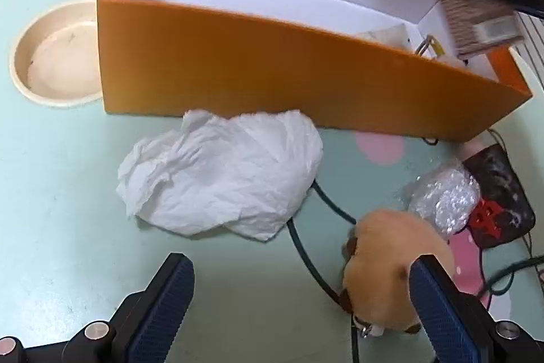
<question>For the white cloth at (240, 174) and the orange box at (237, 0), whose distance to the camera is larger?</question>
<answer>the orange box</answer>
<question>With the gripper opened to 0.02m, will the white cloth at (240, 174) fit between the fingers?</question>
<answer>no</answer>
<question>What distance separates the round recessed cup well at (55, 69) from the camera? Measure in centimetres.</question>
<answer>15.4cm</answer>
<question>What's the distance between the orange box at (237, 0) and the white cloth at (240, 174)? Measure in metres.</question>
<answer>0.133m</answer>
